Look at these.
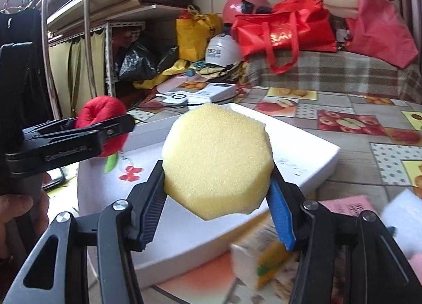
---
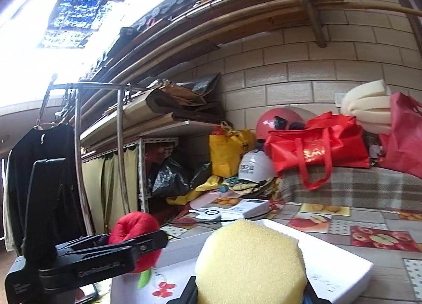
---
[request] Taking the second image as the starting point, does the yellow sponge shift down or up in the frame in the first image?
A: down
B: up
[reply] B
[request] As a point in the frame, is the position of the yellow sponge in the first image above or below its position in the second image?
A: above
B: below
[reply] A
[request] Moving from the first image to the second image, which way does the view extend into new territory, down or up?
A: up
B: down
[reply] A
